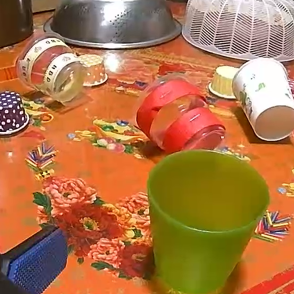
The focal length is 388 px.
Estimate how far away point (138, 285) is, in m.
0.257
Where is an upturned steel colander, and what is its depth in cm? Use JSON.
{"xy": [112, 15], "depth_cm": 59.2}
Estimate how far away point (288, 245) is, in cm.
30.2
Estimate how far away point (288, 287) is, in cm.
26.8
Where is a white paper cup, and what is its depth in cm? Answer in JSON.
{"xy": [265, 98], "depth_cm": 39.6}
